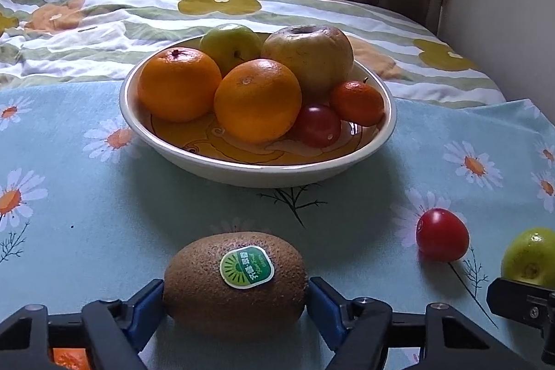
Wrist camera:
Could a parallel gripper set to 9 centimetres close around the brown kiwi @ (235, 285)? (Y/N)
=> Y
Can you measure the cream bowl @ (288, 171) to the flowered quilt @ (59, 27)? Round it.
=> 112 centimetres
